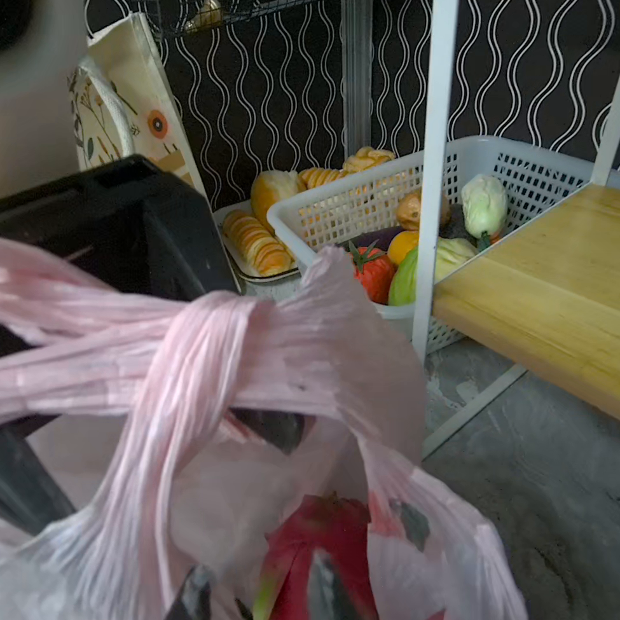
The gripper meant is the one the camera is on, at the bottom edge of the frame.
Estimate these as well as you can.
* **the loose twist near (212,318) lateral offset from jaws:** 1cm to the left
* **vertical fingertip jog to the loose twist near (212,318) in wrist frame:** 5cm up
